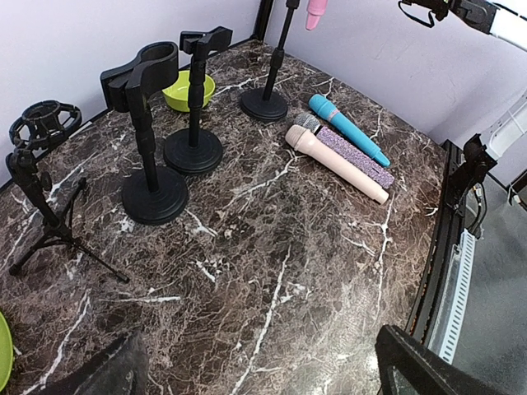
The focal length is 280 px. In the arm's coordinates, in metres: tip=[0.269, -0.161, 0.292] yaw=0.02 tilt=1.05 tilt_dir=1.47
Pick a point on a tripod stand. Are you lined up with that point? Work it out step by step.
Tripod stand: pixel (41, 117)
Spot straight below the gripper: (218, 367)
Error right in the picture: about -0.231 m
Error up in the picture: about 0.211 m
Picture right, in the arm's axes = (cos(yaw), sin(yaw)) = (cos(0.02), sin(0.02)) = (1.000, 0.020)
Picture up, in the arm's axes = (-sin(yaw), cos(yaw)) = (-0.020, 1.000)
Move = error right * picture right + error up * picture up = -0.231 * (1.000, 0.020) + 0.211 * (-0.020, 1.000) = (-0.235, 0.206) m
New position = tip + move = (0.269, -0.161) + (-0.235, 0.206) = (0.034, 0.045) m
Length of the move = sqrt((-0.235)^2 + 0.206^2) = 0.313 m
Lined up (within 0.02 m)? 0.313 >= 0.02, so no
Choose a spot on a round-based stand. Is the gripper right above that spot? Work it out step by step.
Round-based stand: pixel (146, 207)
Spot straight below the gripper: (218, 367)
Error right in the picture: about -0.122 m
Error up in the picture: about 0.219 m
Picture right, in the arm's axes = (cos(yaw), sin(yaw)) = (cos(0.02), sin(0.02)) = (1.000, 0.020)
Picture up, in the arm's axes = (-sin(yaw), cos(yaw)) = (-0.020, 1.000)
Move = error right * picture right + error up * picture up = -0.122 * (1.000, 0.020) + 0.219 * (-0.020, 1.000) = (-0.126, 0.217) m
New position = tip + move = (0.269, -0.161) + (-0.126, 0.217) = (0.143, 0.056) m
Length of the move = sqrt((-0.126)^2 + 0.217^2) = 0.251 m
Lined up (within 0.02 m)? 0.251 >= 0.02, so no
